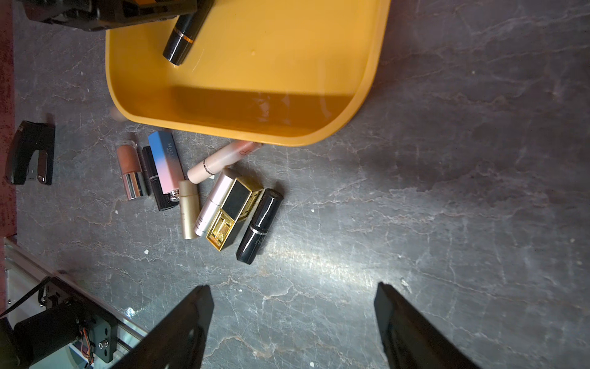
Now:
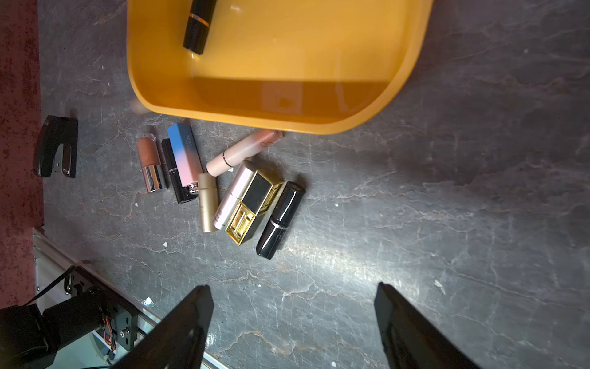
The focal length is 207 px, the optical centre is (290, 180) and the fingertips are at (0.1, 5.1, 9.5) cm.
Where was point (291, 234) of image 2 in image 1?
[271, 240]
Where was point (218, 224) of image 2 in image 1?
[199, 231]
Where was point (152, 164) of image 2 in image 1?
[132, 171]
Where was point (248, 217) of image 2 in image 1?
[228, 223]
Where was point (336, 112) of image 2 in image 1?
[310, 123]
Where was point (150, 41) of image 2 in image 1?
[130, 52]
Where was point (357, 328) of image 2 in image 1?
[333, 328]
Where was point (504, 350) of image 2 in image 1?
[462, 342]
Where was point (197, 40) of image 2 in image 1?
[179, 52]
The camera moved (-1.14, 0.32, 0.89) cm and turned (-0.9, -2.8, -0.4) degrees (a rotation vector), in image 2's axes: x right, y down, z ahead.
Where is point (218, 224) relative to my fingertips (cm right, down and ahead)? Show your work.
Same point in image 1: (199, 231)
Lens distortion: small
With the camera's turn undone = (199, 231) rotated by (0.9, 2.8, 0.4) degrees = (211, 226)
Parallax in x = 211 − 218 = -7 px, too small to triangulate
Depth ≈ 22.5 cm
Right of the camera ≈ -7.9 cm
Down from the camera ≈ 4.5 cm
Offset = (right, down, depth) − fingertips = (-7.9, 4.5, 22.5) − (0.1, 5.1, 9.5) = (-8.0, -0.6, 13.0) cm
Between the fingers? no
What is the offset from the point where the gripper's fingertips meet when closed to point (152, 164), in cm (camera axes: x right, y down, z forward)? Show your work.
Same point in image 1: (132, 171)
Lens distortion: small
With the camera's turn undone = (132, 171) rotated by (0.9, 2.8, 0.4) degrees = (147, 167)
Parallax in x = 147 − 152 = -5 px, too small to triangulate
Depth ≈ 27.4 cm
Right of the camera ≈ -18.4 cm
Down from the camera ≈ -2.0 cm
Offset = (right, down, depth) − fingertips = (-18.4, -2.0, 27.4) − (0.1, 5.1, 9.5) = (-18.5, -7.1, 17.9) cm
Between the fingers? no
